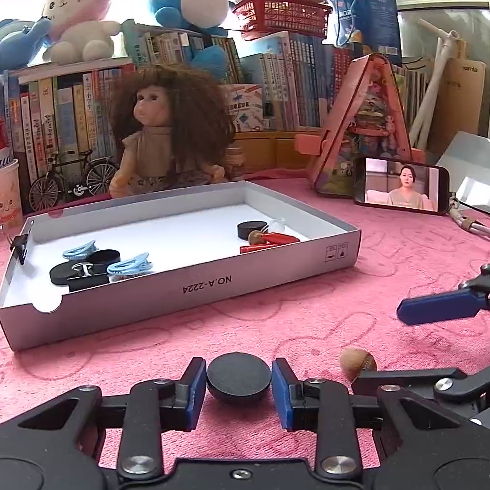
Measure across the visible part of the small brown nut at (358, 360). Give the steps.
True span ≈ 1.8 cm
Edges: (342, 371), (370, 353)
Apparent span = √((370 − 342)² + (371 − 353)²) = 33 px
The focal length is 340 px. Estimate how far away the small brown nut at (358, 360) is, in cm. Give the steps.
Distance from the camera = focal length × true span ÷ apparent span = 340 × 1.8 ÷ 33 = 18.5 cm
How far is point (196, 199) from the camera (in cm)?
44.3
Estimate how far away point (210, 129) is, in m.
0.470
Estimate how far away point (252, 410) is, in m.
0.162
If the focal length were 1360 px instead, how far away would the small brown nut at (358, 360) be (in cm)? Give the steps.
Distance from the camera = focal length × true span ÷ apparent span = 1360 × 1.8 ÷ 33 = 74.2 cm
